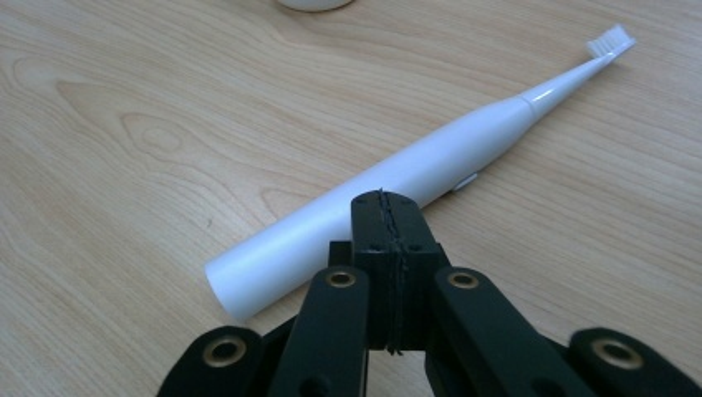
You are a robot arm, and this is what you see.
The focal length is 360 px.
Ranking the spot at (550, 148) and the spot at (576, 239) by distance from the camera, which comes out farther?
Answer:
spot at (550, 148)
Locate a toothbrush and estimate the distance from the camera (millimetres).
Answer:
(431, 166), 144 mm
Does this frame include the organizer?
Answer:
no
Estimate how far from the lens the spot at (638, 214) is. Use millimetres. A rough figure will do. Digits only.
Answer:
148
